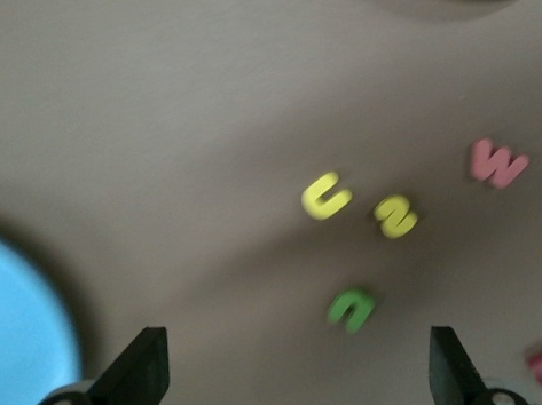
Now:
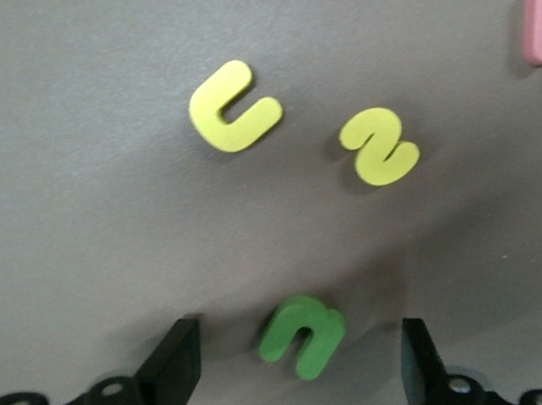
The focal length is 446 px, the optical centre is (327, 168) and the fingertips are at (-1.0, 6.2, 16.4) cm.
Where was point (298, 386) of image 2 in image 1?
[345, 336]
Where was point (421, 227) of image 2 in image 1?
[414, 257]
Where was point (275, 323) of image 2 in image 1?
[336, 304]
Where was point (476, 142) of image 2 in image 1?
[445, 214]
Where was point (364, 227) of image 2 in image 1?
[385, 256]
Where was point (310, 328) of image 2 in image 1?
[354, 306]
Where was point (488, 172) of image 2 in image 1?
[451, 229]
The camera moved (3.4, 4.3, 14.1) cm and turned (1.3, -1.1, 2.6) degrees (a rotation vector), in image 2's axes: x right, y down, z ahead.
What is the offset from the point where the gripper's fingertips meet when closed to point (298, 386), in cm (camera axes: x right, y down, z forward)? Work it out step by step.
Match in image 1: (345, 336)
Lens distortion: small
Corrected for the turn = (345, 336) rotated by (-1.3, 1.1, -2.6) degrees = (362, 347)
Shift in x = 362 - 298 = 64 px
Pixels from centre = 362 - 327 = 35 px
Depth = (focal length × move right - pixels from centre × move ahead) / shift = (446 × 3.4 - 35 × 14.1) / 64 = (1516.4 - 493.5) / 64 = 1022.9 / 64 = 16.0 cm
Right of the camera = (x - centre x) × depth / focal length = (298 - 327) × 16.0 / 446 = -1.0 cm
Down from the camera = (y - centre y) × depth / focal length = (386 - 168) × 16.0 / 446 = 7.8 cm
From the fingertips = (right, down, depth) - fingertips = (-1.0, 7.8, 16.0) - (-1.0, 6.2, 16.4) = (0.0, 1.6, -0.4) cm
Between the fingers? maybe
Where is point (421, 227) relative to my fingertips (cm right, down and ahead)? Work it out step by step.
Match in image 1: (414, 257)
Lens distortion: small
Corrected for the turn = (414, 257) rotated by (-1.3, 1.1, -2.6) degrees = (428, 264)
Shift in y = 264 - 227 = 37 px
Pixels from centre = 264 - 168 = 96 px
Depth = (focal length × move down - pixels from centre × move ahead) / shift = (446 × 4.3 - 96 × 14.1) / 37 = (1917.8 - 1353.6) / 37 = 564.2 / 37 = 15.2 cm
Right of the camera = (x - centre x) × depth / focal length = (421 - 327) × 15.2 / 446 = 3.2 cm
Down from the camera = (y - centre y) × depth / focal length = (227 - 168) × 15.2 / 446 = 2.0 cm
From the fingertips = (right, down, depth) - fingertips = (3.2, 2.0, 15.2) - (-1.0, 6.2, 16.4) = (4.2, -4.2, -1.2) cm
Between the fingers? no
